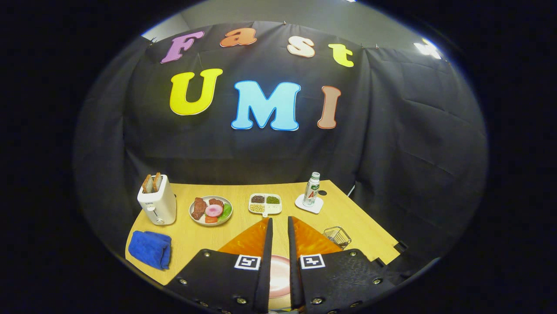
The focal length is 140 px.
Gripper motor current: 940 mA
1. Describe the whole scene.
A light wooden table holds a white toaster, a blue cloth, a plate of food, a divided tray and a bottle. Behind it hangs a black curtain with large colourful letters spelling "Fast UMI". The black and orange jaws of a gripper reach in from the bottom of the view.
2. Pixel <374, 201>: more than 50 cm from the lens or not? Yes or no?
yes
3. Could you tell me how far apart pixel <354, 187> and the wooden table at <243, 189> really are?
87.0 cm
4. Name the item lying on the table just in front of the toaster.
A blue cloth
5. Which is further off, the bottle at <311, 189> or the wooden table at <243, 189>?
the wooden table
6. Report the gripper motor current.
940 mA
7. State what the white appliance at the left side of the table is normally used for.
It is a toaster, used for browning slices of bread.
